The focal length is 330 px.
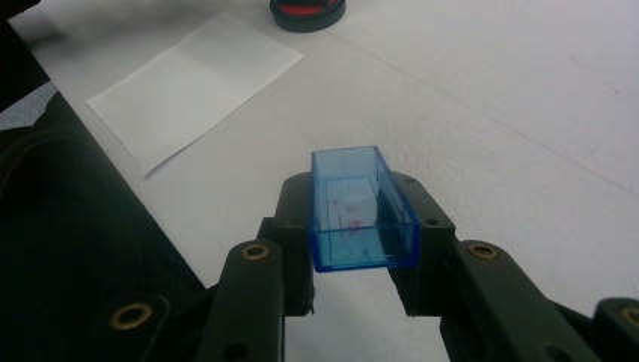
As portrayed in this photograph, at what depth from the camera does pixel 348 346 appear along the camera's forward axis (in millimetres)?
157

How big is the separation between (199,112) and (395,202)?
0.667 feet

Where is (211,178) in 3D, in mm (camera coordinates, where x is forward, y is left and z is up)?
(217, 71, 1)

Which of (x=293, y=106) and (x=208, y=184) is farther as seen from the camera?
(x=293, y=106)

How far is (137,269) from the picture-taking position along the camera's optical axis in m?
0.21

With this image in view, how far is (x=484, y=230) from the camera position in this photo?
17.8cm

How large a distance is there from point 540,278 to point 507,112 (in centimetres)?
11.0

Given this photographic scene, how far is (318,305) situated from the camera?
0.17 metres

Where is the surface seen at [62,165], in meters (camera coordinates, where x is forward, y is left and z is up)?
(0.250, 0.197, 0.012)

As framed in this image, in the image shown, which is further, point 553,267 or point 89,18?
point 89,18

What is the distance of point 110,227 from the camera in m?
0.23

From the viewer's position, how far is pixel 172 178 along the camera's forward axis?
0.22 meters

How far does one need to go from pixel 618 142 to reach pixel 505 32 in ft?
0.39

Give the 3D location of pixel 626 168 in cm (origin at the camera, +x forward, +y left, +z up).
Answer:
(18.6, -17.6, 0.7)

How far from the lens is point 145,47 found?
0.30 metres

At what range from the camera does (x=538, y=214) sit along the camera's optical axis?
17.8 centimetres

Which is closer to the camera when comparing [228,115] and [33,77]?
[228,115]

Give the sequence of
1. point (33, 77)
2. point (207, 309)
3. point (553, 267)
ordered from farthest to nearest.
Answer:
1. point (33, 77)
2. point (553, 267)
3. point (207, 309)

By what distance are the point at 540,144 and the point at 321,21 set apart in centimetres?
19.3

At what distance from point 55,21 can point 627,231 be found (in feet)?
1.67

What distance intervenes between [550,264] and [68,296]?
27.5 cm

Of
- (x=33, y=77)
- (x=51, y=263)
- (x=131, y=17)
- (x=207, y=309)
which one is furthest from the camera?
(x=33, y=77)

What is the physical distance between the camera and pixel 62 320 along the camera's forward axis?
191 mm
